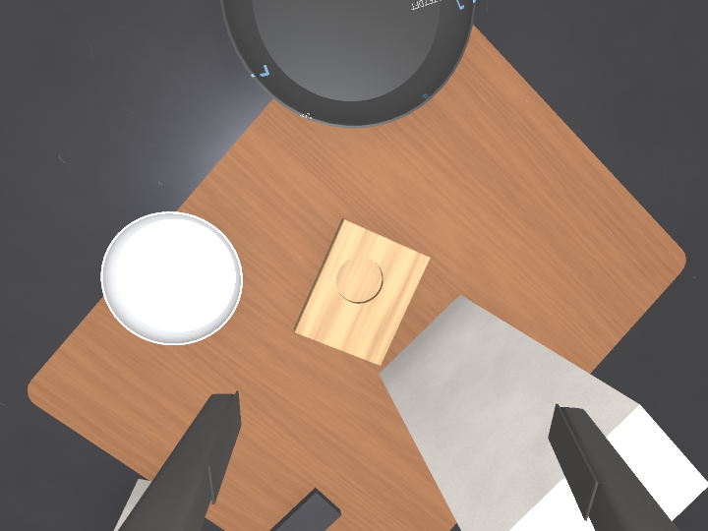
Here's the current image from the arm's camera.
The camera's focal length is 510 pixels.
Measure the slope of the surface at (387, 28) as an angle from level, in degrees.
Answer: About 0°.
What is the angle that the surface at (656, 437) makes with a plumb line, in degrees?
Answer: About 90°.
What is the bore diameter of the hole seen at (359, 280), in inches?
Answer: About 1.2 inches.
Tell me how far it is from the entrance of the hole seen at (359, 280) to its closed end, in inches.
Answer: About 0.2 inches.
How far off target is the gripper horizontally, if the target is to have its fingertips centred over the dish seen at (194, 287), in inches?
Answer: About 3.8 inches.
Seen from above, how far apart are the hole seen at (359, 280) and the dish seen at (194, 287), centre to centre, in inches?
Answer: About 4.6 inches.
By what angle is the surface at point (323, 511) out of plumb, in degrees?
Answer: About 90°.
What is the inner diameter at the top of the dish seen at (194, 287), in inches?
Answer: About 3.2 inches.
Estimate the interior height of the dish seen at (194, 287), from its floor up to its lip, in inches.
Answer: About 0.5 inches.
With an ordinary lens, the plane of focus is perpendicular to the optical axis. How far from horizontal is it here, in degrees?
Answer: About 12°.
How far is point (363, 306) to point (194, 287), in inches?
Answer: About 4.3 inches.
